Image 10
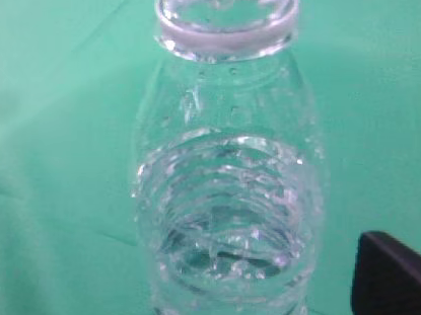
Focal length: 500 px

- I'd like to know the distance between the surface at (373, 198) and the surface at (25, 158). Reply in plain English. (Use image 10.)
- Roughly 8.0 in in a straight line.
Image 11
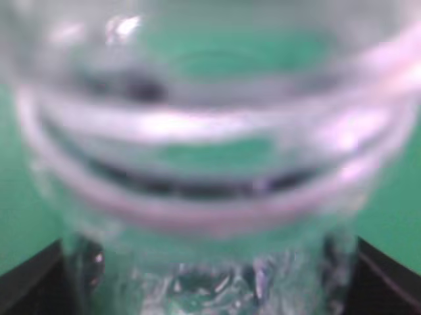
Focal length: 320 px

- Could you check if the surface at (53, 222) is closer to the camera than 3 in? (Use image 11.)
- no
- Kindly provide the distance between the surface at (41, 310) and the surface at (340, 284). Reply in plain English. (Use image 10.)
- About 5.5 in, straight-line.
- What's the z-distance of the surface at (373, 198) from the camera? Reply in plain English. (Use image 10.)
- Roughly 10.9 in from the viewpoint.
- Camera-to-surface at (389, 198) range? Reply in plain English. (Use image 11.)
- I'd estimate 7.9 in.
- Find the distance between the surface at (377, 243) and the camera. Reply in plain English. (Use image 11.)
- It's 7.3 in away.
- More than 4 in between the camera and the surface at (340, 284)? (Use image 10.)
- yes
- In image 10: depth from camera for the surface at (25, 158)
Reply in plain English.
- The camera is 12.0 in from the surface at (25, 158).
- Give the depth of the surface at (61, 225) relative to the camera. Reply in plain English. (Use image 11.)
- Depth: 7.6 in.
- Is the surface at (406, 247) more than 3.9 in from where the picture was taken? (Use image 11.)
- yes
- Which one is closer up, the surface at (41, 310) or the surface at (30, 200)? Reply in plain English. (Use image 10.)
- The surface at (41, 310) is nearer the lens.
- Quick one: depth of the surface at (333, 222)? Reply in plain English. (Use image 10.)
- That's 10.6 in.
